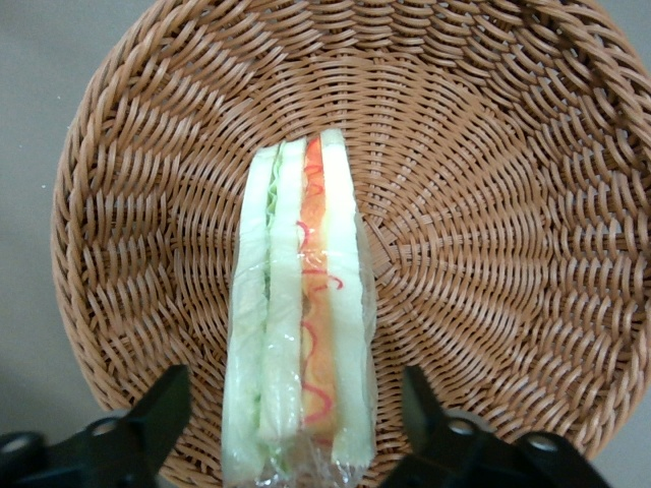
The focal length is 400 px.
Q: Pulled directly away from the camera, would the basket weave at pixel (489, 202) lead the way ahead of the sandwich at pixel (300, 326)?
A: Yes.
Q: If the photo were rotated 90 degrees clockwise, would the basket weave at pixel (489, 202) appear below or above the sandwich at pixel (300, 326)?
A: Below.
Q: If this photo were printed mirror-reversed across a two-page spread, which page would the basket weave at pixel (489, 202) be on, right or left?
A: Left.
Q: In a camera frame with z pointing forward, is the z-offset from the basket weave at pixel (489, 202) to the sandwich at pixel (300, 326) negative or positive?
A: Negative.
